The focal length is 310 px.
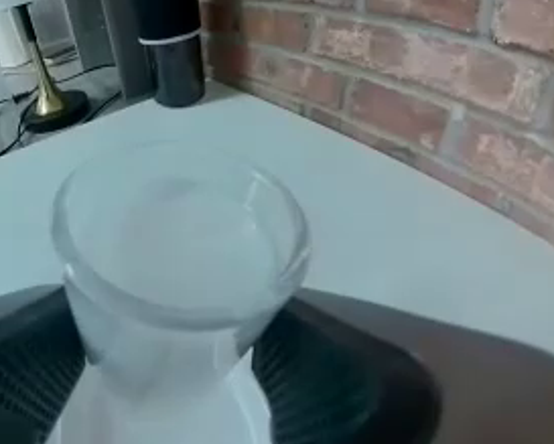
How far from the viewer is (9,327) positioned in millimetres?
53

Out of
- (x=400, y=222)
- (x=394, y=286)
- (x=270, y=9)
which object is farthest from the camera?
(x=270, y=9)

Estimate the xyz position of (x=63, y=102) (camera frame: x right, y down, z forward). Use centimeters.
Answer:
(-34.9, -19.1, 39.7)

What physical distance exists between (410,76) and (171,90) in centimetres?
30.1

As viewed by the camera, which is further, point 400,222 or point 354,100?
point 354,100

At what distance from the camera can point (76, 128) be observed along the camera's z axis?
1.172 feet

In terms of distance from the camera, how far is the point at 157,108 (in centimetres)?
40.7

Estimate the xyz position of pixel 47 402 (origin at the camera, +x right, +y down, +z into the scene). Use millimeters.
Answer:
(-57, 55, 67)

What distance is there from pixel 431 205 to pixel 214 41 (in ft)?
1.254

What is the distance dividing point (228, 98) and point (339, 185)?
229 millimetres

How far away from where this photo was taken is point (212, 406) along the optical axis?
0.177 metres

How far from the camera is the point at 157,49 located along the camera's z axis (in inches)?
13.19

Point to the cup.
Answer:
[179,252]

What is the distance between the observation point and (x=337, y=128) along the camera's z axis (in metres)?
0.373

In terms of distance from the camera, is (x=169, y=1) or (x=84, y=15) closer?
(x=169, y=1)

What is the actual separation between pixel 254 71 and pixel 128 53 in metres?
0.226

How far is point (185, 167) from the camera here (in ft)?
0.249

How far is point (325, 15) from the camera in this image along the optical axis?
0.959ft
